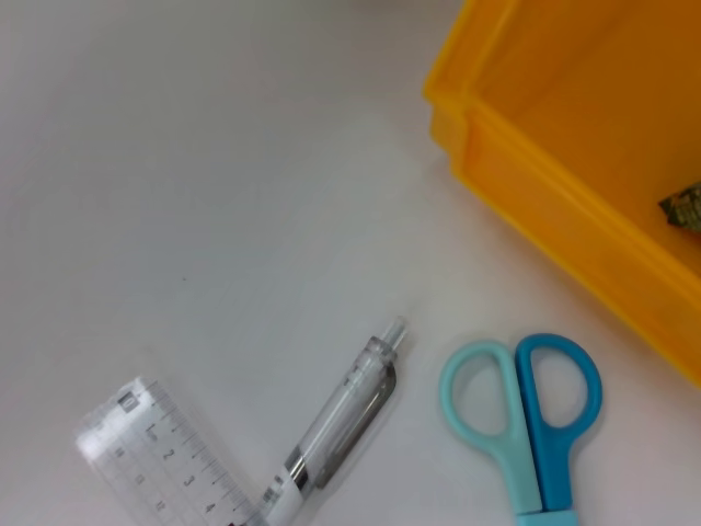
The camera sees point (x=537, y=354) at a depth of 225 mm.
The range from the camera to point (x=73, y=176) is 245 mm.
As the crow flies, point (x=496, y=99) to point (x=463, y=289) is 65 mm.
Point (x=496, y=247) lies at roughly 236 mm from the camera.
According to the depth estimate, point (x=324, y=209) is 241 mm from the camera.
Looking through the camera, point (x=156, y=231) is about 238 mm away.
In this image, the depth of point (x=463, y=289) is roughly 231 mm.
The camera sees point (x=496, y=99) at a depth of 210 mm.
